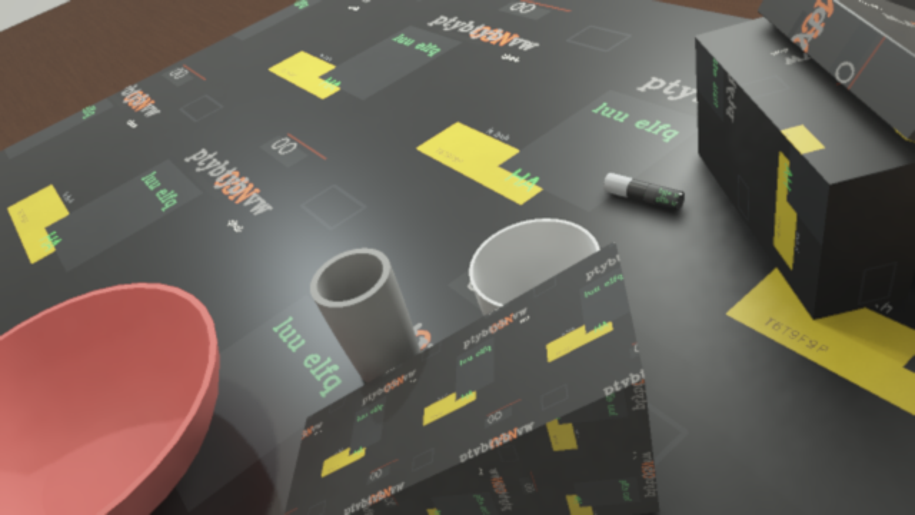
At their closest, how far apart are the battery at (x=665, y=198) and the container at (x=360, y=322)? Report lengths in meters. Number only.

0.137

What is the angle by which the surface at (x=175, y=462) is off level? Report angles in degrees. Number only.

66

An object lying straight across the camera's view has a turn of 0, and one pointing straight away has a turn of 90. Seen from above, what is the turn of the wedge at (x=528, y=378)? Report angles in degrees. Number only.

2

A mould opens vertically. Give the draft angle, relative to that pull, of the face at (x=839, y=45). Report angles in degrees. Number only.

32

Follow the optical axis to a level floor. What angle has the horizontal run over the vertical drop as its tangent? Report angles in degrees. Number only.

50

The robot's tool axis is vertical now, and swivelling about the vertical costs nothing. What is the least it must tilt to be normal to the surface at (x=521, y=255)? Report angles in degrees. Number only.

86

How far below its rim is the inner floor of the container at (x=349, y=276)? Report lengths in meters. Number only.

0.049

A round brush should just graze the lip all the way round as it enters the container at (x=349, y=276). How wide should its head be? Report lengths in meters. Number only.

0.030

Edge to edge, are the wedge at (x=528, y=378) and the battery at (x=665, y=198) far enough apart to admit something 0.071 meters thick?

yes

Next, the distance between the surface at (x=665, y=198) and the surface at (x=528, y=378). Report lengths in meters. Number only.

0.171

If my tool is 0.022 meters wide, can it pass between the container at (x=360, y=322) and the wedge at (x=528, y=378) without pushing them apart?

no

